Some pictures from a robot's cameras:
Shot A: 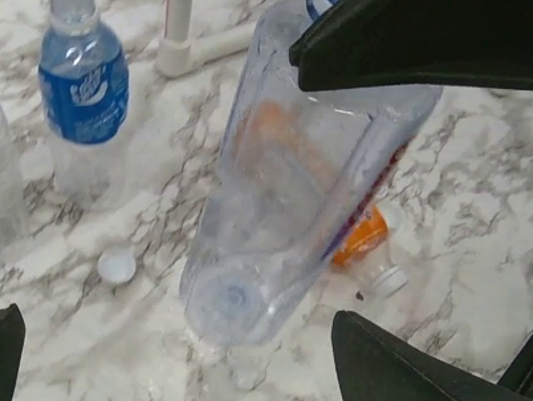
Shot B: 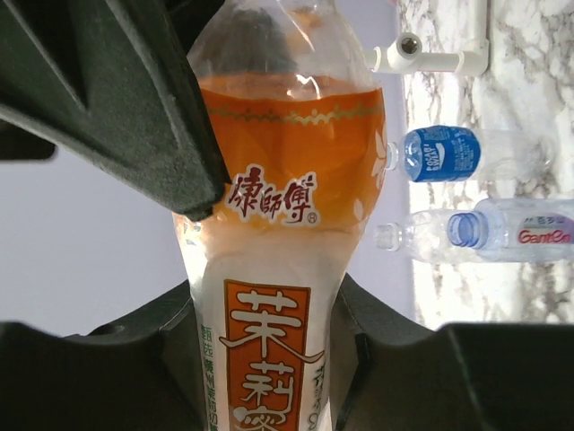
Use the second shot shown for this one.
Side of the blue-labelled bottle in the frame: right.
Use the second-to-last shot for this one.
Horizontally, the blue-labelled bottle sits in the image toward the left.
